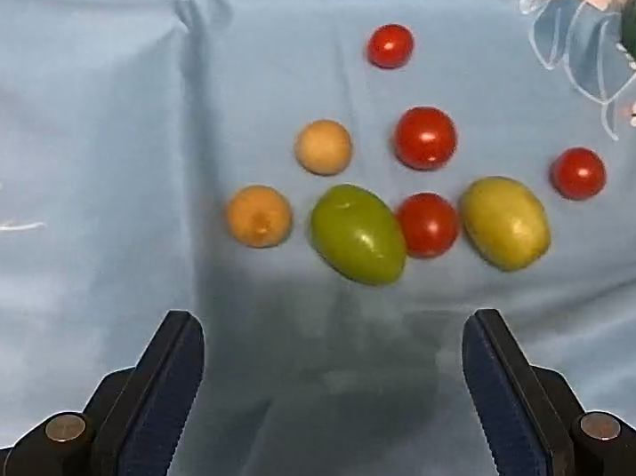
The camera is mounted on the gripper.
**Question:** What's the range from the camera to the yellow-green fruit at x=504, y=221? Use centimeters.
**Answer:** 22.0

**Question:** Tell me if the green fruit at x=356, y=233 would slide into a 2.4 cm opening without touching the sides.
**Answer:** Nope.

**Question:** I'm trying to tell which is farther from the camera, the green fruit at x=356, y=233 or the cloth.
**Answer:** cloth

